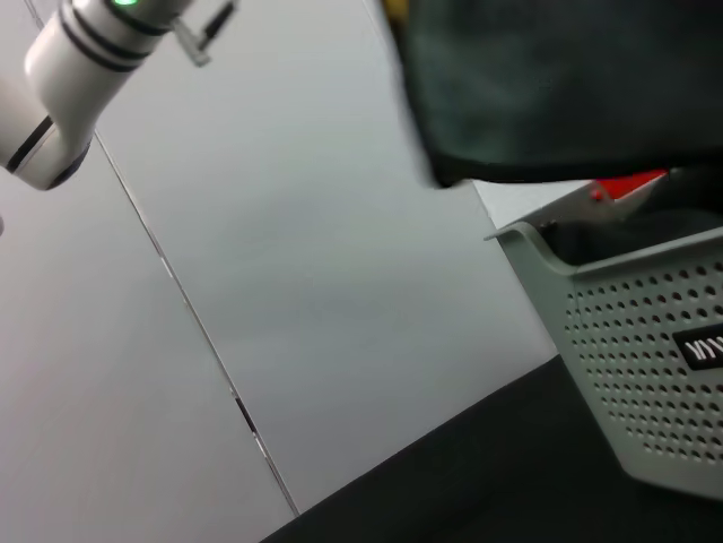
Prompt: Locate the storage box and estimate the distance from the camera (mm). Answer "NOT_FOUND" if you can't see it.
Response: (633,339), 395 millimeters

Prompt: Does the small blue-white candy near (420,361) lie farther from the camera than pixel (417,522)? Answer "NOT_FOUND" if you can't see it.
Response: NOT_FOUND

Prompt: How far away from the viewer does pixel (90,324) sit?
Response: approximately 694 millimeters

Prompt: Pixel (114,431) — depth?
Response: approximately 685 millimeters

